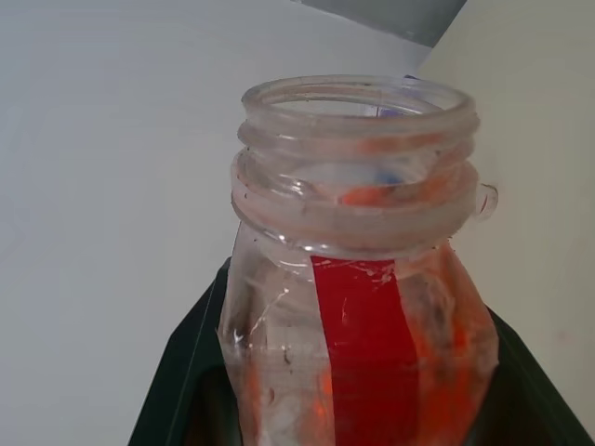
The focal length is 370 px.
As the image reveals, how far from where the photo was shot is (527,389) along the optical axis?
0.211ft

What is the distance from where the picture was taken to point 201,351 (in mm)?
65

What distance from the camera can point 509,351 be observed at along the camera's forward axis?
0.234 feet

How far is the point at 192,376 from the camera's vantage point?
6.1 cm

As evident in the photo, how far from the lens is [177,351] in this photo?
0.065 m

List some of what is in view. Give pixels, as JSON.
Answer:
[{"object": "little drink", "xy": [371, 196]}]

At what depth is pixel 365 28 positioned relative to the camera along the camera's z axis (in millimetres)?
779

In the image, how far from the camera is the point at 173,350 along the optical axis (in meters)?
0.066
